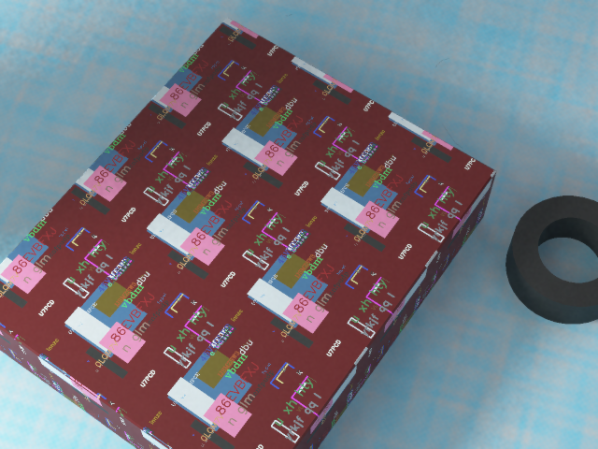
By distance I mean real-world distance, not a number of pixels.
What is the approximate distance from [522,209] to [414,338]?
0.08m

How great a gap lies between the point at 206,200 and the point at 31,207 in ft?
0.32

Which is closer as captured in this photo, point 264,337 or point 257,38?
point 264,337

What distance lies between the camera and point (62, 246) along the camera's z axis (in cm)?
48.1

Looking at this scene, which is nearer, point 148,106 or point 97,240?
point 97,240

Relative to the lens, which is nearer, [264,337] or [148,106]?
[264,337]

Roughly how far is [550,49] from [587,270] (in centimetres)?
12.3

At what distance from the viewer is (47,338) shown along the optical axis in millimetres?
462

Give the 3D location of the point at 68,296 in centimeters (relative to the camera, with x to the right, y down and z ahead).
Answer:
(-9.4, 2.9, 47.1)

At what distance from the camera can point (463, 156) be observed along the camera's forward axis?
1.645 feet

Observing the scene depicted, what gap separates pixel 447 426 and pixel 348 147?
12.6 centimetres

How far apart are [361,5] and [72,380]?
25.4cm

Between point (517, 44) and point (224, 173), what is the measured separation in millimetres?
179

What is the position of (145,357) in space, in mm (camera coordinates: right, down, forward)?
(-61, 53, 458)

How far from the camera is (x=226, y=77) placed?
1.711 ft

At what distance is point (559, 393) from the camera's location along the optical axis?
0.50 m

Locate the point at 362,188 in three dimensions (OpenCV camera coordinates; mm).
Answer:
(27, -15, 494)

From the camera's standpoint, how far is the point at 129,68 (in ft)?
1.89

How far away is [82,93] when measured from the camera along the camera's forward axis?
1.868ft

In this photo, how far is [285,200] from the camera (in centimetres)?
49.1

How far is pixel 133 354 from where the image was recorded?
1.505 feet
